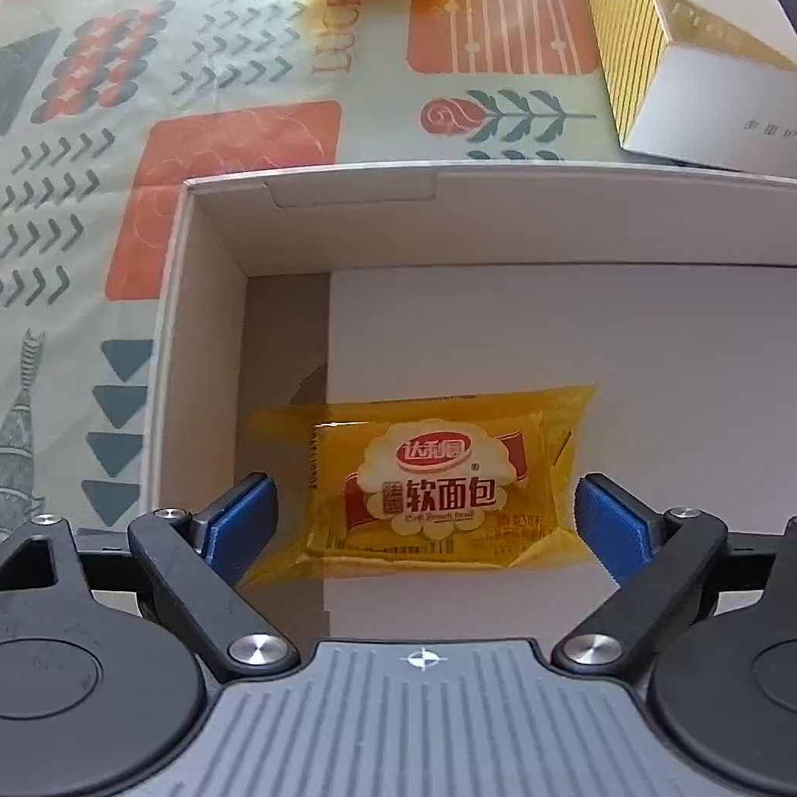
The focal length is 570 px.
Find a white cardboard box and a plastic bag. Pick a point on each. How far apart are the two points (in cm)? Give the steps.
White cardboard box: at (758, 42), depth ~ 17.6 cm
Plastic bag: at (421, 482), depth ~ 16.8 cm
Difference across the image ~ 20.9 cm
Depth difference = 17.6 - 16.8 = 0.8 cm
Distance = sqrt(difference across the image**2 + depth difference**2) = sqrt(20.9**2 + 0.8**2) = 20.9 cm
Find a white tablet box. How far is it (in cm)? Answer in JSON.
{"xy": [746, 319], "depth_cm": 20.2}
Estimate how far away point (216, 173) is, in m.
0.24
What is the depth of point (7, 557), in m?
0.07
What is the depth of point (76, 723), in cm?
4.1
